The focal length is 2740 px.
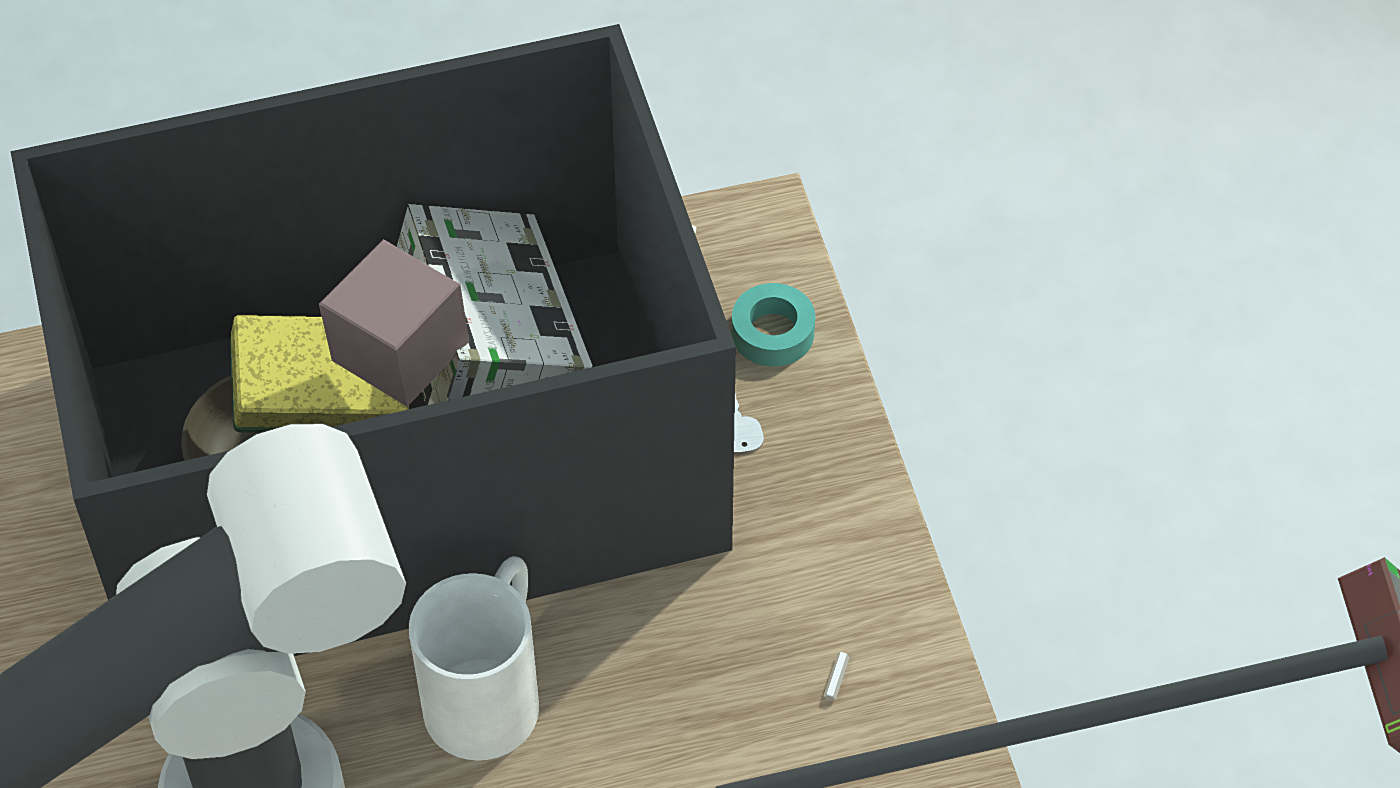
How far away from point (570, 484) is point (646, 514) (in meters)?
0.070

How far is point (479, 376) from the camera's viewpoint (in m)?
1.668

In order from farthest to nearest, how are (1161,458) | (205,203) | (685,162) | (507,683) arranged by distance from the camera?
(685,162) → (1161,458) → (205,203) → (507,683)

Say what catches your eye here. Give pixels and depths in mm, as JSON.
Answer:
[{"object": "mug", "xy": [476, 642], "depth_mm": 1680}]

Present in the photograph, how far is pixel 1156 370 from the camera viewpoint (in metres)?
2.770

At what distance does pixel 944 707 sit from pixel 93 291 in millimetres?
605

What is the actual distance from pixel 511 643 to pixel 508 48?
1.207 ft

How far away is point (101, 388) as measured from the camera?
1.816 metres

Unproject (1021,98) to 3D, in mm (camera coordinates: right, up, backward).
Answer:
(350, 322, -2979)

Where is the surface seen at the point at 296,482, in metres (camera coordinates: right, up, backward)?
(-0.207, -0.046, -1.408)

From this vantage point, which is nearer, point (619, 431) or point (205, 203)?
point (619, 431)

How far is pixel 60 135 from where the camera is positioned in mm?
2949

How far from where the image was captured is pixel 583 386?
5.106 feet

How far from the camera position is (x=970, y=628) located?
2.597 metres

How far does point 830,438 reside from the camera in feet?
5.895

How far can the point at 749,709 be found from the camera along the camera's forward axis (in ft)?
5.516

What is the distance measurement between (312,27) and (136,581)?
167.1cm

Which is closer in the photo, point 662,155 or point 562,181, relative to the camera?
point 662,155
